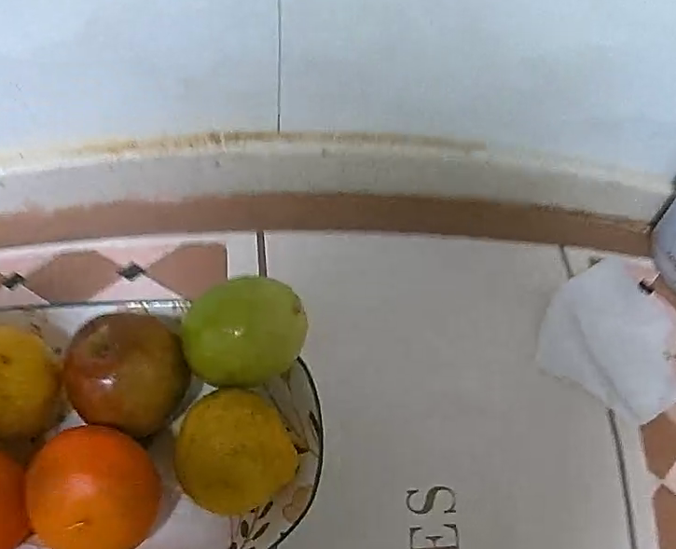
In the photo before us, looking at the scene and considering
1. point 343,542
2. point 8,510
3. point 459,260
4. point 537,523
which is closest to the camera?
point 8,510

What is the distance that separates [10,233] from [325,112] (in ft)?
0.778

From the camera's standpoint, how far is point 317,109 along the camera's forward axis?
14.76 inches

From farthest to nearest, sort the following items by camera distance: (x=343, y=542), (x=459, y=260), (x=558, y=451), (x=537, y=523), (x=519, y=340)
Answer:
(x=459, y=260)
(x=519, y=340)
(x=558, y=451)
(x=537, y=523)
(x=343, y=542)

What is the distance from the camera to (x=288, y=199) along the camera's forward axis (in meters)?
0.412

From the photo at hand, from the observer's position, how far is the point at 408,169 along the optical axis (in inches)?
16.20

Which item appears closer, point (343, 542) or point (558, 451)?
point (343, 542)

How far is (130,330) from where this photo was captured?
0.862ft

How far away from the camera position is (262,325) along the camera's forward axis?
0.264 meters

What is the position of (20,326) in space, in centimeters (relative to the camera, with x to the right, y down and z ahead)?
(-18.4, 2.5, 30.1)

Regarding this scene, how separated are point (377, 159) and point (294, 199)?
6.6 centimetres

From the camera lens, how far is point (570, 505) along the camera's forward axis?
310mm

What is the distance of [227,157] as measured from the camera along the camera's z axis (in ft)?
1.253

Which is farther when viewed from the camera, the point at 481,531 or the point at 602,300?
the point at 602,300

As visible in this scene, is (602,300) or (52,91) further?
(602,300)

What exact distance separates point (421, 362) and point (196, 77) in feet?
0.722

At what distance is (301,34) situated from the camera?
1.066ft

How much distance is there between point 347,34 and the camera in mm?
328

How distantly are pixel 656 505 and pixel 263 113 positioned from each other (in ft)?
1.176

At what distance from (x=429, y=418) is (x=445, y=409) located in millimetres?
12

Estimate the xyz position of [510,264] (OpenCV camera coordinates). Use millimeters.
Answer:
(126, -13, 409)

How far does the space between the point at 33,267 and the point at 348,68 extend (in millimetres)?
246

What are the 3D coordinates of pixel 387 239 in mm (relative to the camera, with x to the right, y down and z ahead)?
(35, -25, 403)
